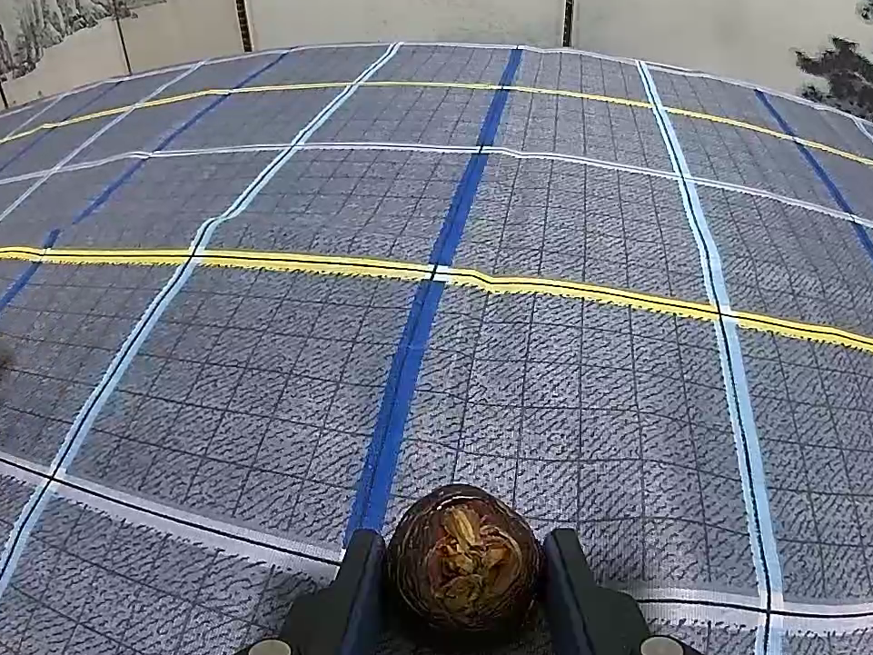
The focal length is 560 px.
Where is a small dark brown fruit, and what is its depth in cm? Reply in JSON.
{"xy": [462, 569], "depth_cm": 10.5}
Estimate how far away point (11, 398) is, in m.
0.162
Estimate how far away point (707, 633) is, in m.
0.113
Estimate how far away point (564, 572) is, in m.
0.100
